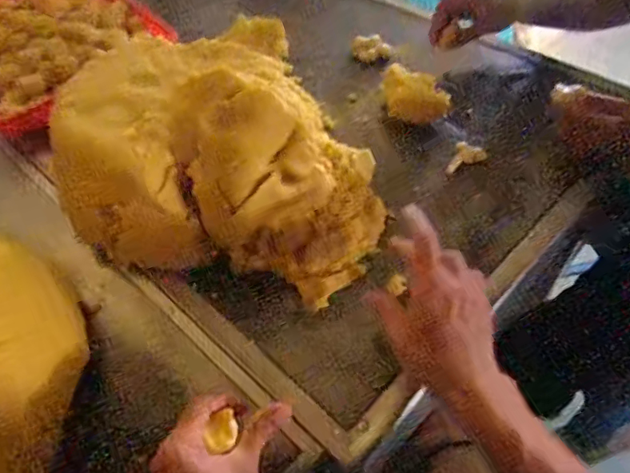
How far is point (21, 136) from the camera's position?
2.319ft

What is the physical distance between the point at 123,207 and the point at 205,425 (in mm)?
236

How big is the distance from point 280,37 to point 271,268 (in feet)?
1.34

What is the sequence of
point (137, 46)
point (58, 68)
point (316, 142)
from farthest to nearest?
point (58, 68), point (137, 46), point (316, 142)

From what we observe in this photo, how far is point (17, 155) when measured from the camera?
0.71m

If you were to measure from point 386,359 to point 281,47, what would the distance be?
1.698 feet

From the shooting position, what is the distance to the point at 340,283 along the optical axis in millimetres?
530

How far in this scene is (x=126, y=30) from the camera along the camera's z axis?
798 millimetres

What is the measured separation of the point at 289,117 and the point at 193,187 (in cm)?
11.4

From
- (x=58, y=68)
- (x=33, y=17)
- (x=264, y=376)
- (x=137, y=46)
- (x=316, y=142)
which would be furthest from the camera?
(x=33, y=17)

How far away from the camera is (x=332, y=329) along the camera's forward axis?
494 millimetres

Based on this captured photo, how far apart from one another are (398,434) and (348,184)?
25.1 cm

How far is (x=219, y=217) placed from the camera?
0.51 meters

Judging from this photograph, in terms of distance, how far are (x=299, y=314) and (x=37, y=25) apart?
2.275 feet

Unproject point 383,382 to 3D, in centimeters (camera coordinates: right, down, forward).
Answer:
(6.0, 12.8, 45.6)

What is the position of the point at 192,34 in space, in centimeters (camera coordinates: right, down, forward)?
(-27.8, -45.7, 117.9)

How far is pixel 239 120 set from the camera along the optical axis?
48.8 centimetres

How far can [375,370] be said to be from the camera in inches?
18.17

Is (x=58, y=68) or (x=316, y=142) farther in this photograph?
(x=58, y=68)

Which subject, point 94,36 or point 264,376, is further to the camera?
point 94,36

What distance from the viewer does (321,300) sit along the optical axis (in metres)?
0.52

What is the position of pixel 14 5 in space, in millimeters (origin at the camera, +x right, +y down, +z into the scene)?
(-525, -404, 911)

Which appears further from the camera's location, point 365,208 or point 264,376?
point 365,208
